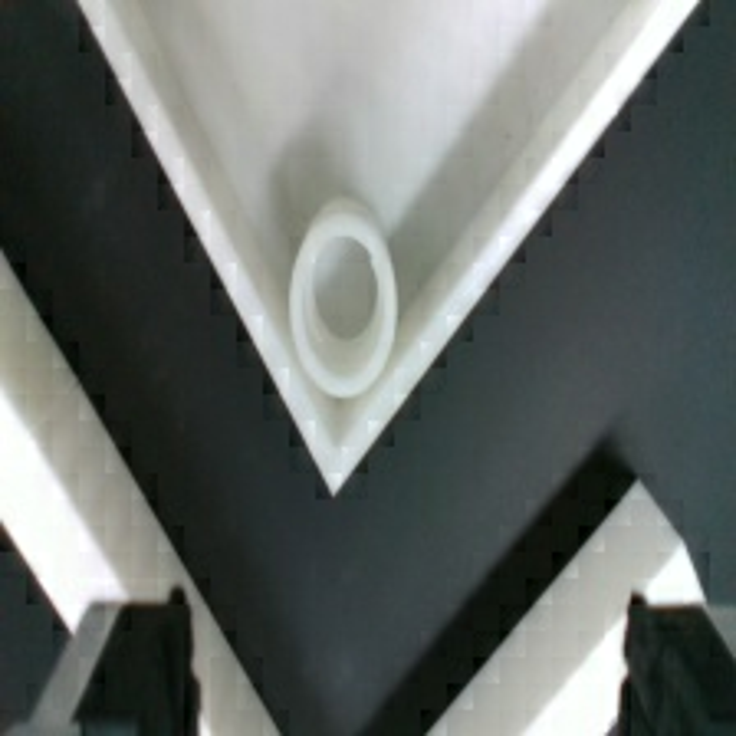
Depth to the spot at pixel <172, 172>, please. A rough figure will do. 6 in.
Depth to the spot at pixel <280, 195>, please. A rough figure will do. 7 in.
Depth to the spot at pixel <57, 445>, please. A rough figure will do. 7 in.
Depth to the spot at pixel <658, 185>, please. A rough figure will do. 7 in.
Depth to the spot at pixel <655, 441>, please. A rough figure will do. 8 in.
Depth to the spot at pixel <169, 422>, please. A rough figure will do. 7 in.
